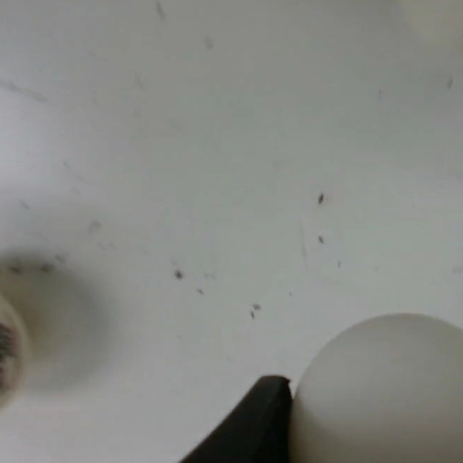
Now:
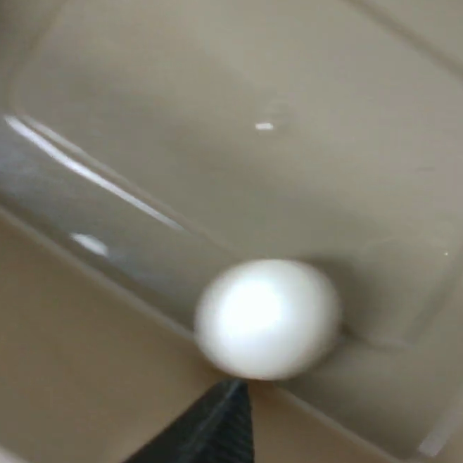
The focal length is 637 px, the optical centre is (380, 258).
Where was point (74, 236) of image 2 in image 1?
out of view
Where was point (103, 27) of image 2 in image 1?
out of view
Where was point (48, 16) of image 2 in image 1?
out of view
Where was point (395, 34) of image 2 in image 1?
out of view
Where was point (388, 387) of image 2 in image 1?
out of view
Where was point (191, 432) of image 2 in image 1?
on the gripper
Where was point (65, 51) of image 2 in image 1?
out of view
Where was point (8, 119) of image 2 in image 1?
out of view
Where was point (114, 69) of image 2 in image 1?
out of view
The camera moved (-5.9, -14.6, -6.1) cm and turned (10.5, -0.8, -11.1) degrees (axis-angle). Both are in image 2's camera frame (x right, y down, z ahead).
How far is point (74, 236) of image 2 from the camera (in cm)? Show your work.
Same point in image 1: out of view, so can't triangulate
Depth ~ 23.1 cm
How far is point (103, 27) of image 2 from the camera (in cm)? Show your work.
Same point in image 1: out of view, so can't triangulate
Depth ~ 22.9 cm
